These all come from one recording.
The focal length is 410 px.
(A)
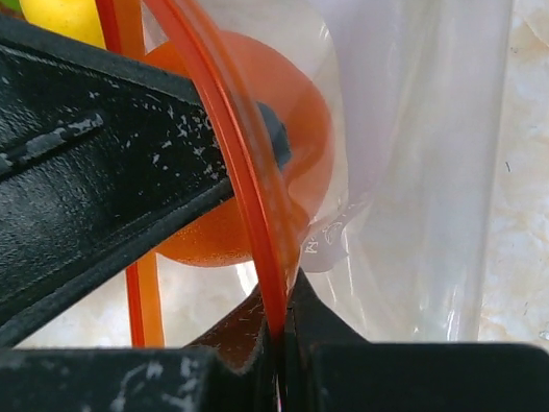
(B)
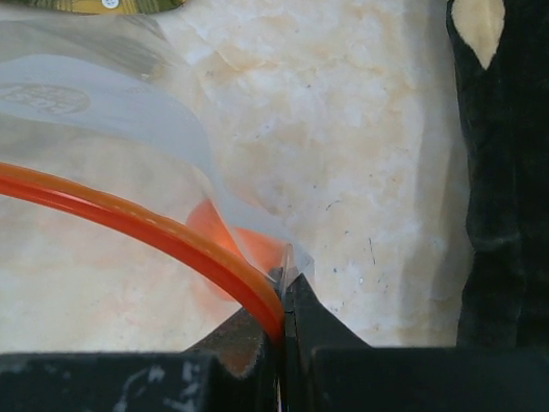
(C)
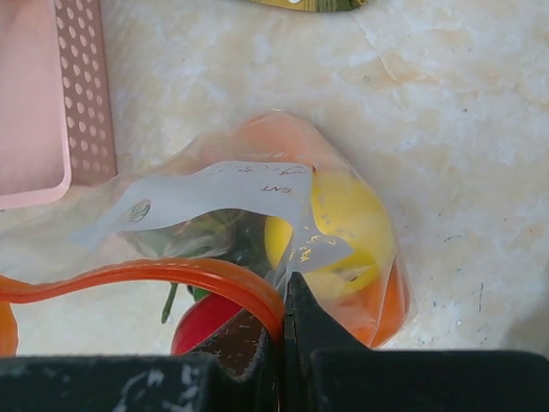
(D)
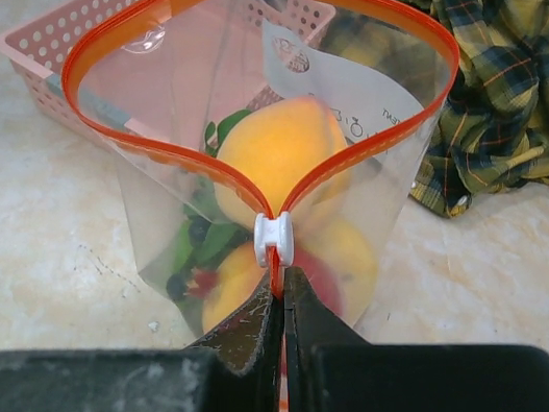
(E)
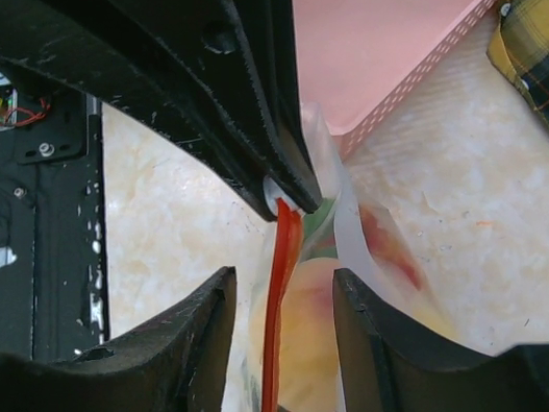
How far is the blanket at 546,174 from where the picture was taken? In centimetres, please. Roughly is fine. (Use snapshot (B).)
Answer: 27 centimeters.
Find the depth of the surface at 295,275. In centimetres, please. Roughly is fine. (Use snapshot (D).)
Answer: 13 centimeters.
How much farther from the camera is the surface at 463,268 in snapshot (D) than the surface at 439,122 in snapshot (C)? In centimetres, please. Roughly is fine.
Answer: 7 centimeters.
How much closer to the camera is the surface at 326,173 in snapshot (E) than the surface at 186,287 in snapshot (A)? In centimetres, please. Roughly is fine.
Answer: 14 centimeters.
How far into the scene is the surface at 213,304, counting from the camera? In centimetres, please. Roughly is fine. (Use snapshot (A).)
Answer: 32 centimeters.
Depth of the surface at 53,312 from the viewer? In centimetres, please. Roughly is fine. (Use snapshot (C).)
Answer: 38 centimeters.
